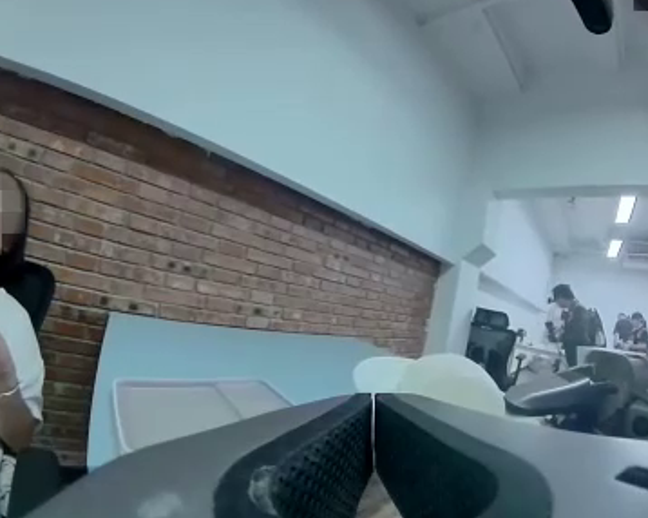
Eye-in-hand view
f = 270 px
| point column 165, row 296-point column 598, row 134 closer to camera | point column 165, row 296 |
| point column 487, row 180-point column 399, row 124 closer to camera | point column 399, row 124 |
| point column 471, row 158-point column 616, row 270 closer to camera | point column 471, row 158 |
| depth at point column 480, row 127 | 2.2 m |
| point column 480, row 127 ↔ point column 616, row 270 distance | 4.4 m |
